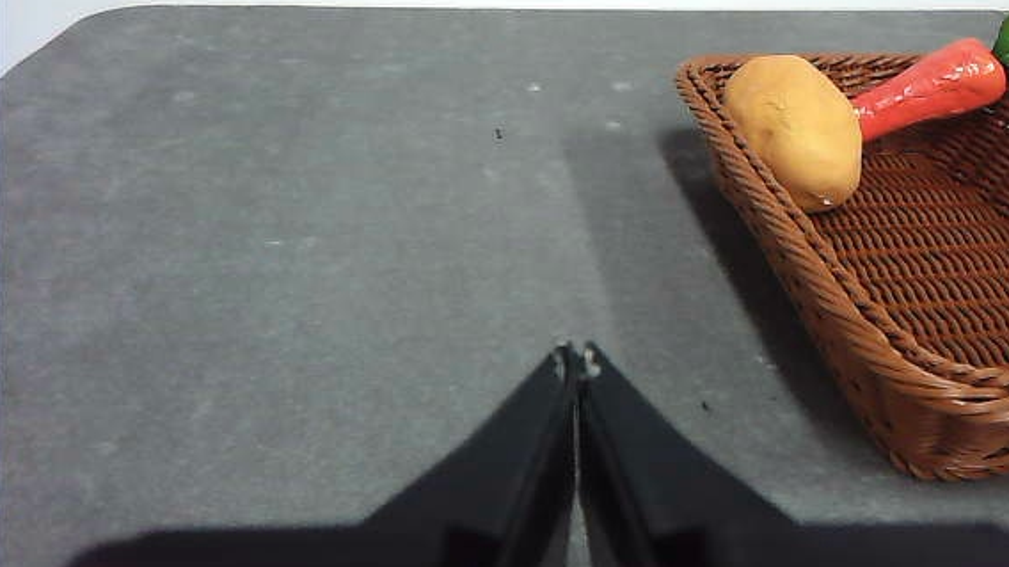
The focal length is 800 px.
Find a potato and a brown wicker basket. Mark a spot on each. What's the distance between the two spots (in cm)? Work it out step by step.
Potato: pixel (798, 121), depth ~ 38.4 cm
Brown wicker basket: pixel (960, 294), depth ~ 35.9 cm
Offset across the image ~ 10.2 cm
Depth offset = 38.4 - 35.9 = 2.5 cm
Distance = sqrt(offset across the image**2 + depth offset**2) = sqrt(10.2**2 + 2.5**2) = 10.5 cm
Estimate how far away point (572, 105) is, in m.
0.552
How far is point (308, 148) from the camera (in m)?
0.475
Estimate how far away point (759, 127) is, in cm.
39.3
